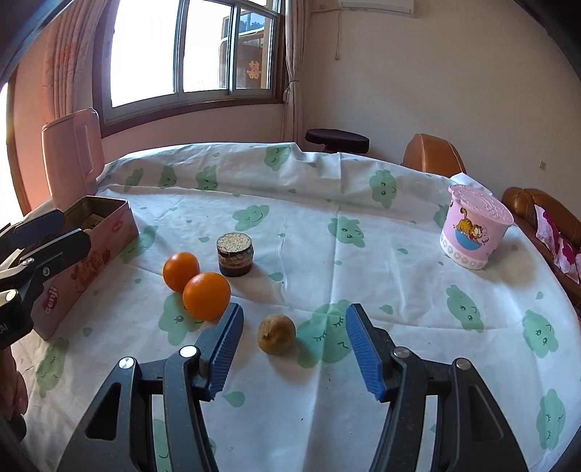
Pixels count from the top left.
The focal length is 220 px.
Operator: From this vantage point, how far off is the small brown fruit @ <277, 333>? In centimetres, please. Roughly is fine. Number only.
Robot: 14
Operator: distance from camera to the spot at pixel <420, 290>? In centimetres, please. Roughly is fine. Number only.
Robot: 20
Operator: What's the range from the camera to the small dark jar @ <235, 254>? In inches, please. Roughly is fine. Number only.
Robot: 7
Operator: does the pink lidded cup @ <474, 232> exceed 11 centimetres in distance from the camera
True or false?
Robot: true
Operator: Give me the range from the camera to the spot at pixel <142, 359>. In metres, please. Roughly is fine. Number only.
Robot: 0.12
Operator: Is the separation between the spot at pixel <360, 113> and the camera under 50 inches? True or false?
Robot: false
